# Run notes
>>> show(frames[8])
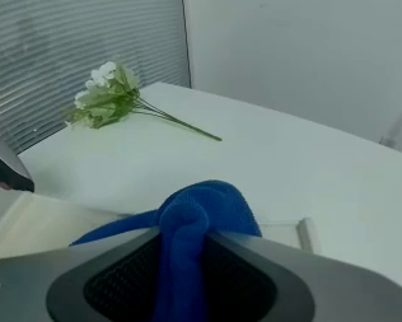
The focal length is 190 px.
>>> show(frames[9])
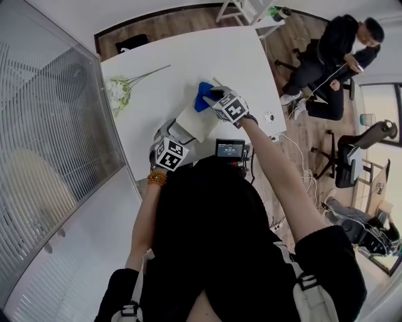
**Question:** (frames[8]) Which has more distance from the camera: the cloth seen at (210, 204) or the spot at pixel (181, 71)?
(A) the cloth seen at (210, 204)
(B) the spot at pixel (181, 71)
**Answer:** (B)

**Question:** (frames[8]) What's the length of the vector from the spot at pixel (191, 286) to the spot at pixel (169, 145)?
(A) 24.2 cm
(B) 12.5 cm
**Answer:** (A)

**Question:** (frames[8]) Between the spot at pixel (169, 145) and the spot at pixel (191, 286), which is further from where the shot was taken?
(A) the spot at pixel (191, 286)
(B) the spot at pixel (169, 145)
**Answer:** (B)

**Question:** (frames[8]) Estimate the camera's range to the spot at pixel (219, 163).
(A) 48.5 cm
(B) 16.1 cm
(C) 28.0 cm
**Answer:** (C)

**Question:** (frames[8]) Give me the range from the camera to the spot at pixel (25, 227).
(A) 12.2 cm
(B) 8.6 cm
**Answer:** (A)

